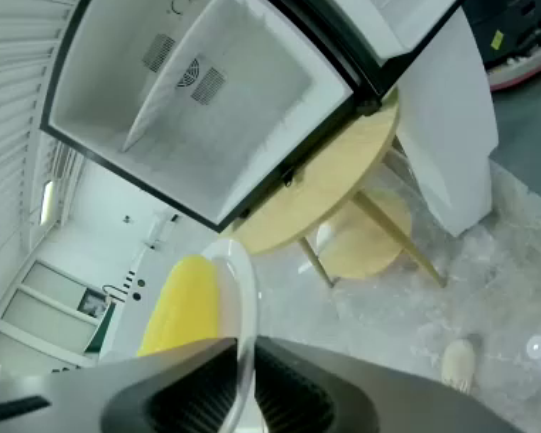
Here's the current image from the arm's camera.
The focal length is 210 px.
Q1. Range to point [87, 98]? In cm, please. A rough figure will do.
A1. 35

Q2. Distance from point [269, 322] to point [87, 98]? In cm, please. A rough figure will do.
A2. 129

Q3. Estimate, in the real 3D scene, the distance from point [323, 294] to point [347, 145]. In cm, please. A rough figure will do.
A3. 87

